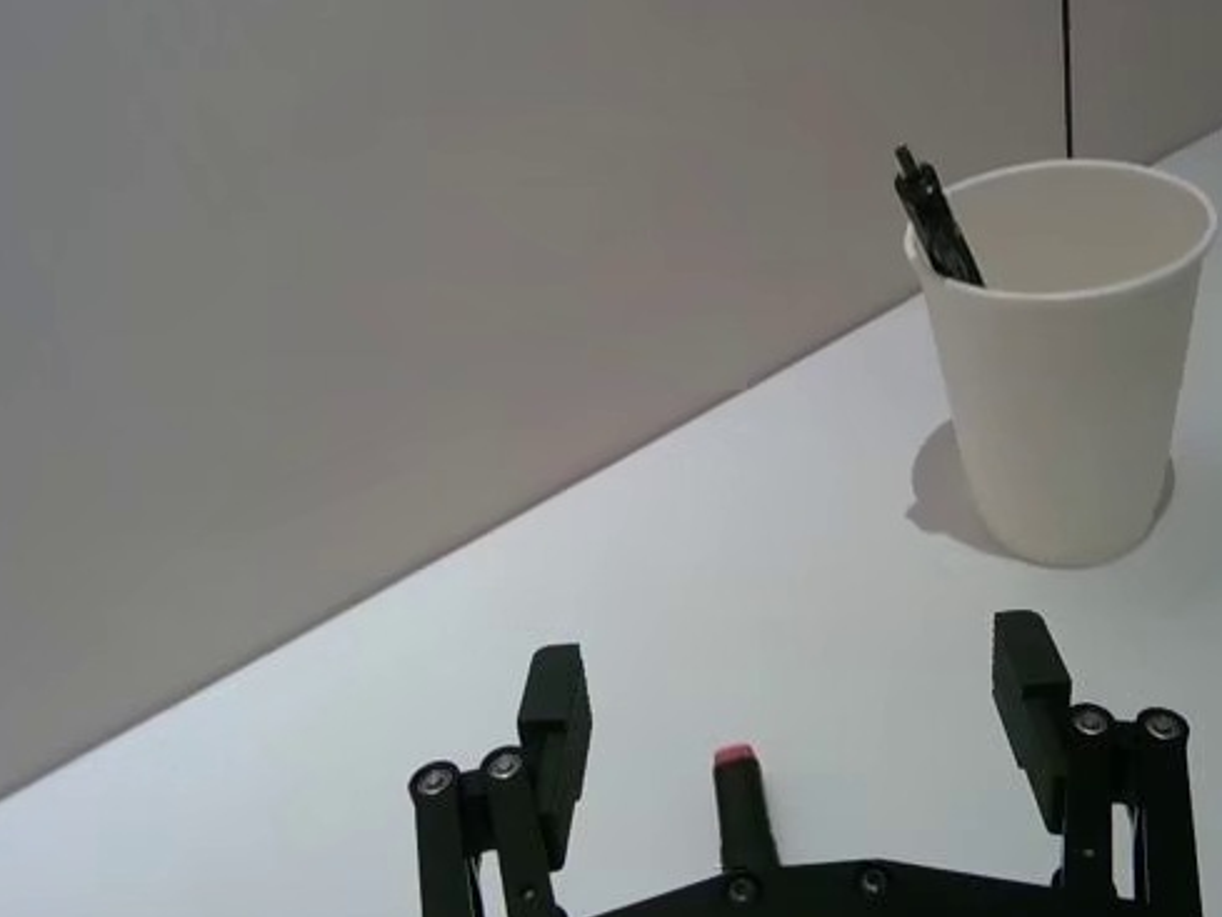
how long is the thing, the cup at (1060, 356)
Use m. Digits only. Answer: 0.129
Ignore everything else; how wide is the cup at (1060, 356)? Use m. Digits only. Answer: 0.073
From this vantage point, how far off is the cup at (1060, 356)? Use m. Digits only. Answer: 0.272
